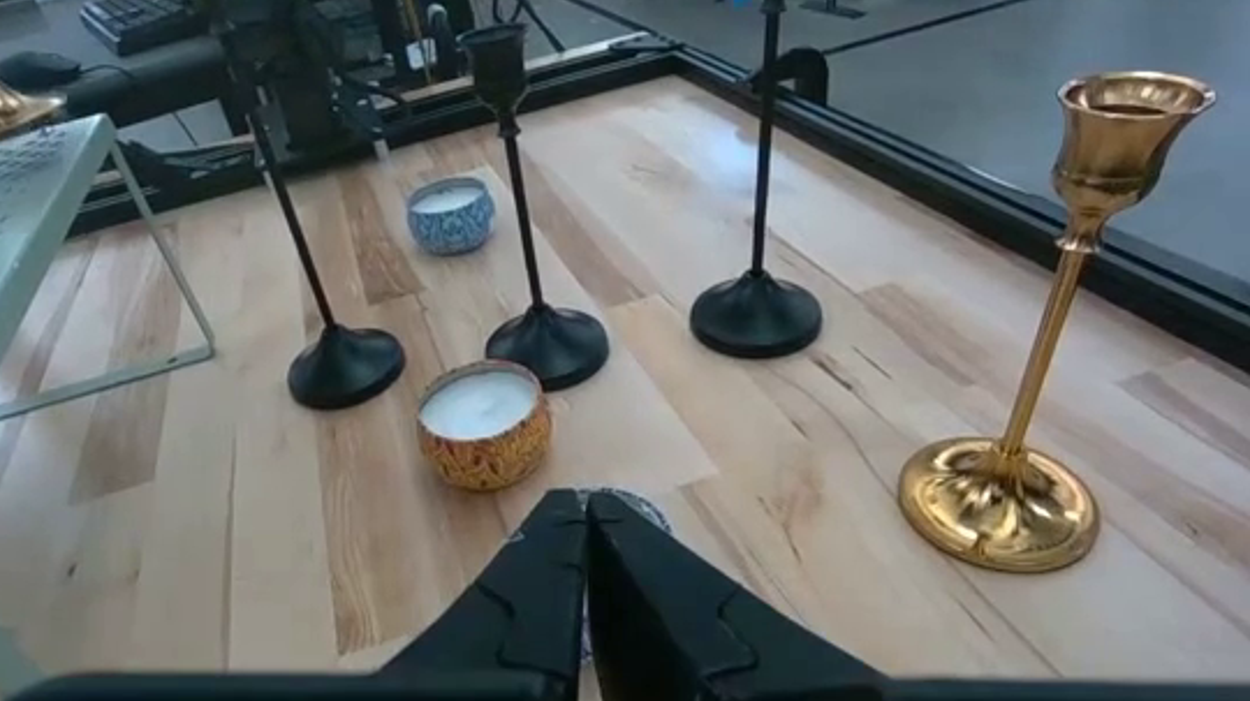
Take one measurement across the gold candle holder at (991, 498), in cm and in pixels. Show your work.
Actual size ≈ 16.2 cm
Edge pixels: (982, 565), (1115, 72)
Size in the image = sqrt((1115 - 982)^2 + (565 - 72)^2) = 511 px
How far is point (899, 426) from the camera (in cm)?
32.7
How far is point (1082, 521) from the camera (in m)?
0.265
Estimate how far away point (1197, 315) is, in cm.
33.4
